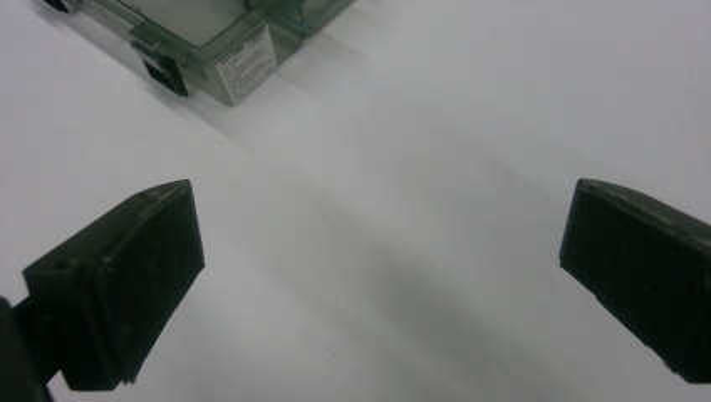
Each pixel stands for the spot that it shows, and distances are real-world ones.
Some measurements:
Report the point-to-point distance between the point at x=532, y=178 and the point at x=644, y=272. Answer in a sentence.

My estimate is 109 millimeters.

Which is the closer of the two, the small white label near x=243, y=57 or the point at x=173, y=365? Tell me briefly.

Should be the point at x=173, y=365.

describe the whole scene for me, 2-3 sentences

A wrist camera looks down at a plain white surface, with open black gripper fingers at the left and right edges and nothing between them. Part of a translucent greenish plastic case with dark latches and a printed label is cut off by the top edge, left of centre. Soft shadows fall across the surface.

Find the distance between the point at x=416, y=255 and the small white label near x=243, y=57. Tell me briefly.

Close to 126 millimeters.

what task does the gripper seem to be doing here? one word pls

Unclear

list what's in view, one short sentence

A translucent greenish plastic case with a printed label, two black gripper fingers and a white surface.

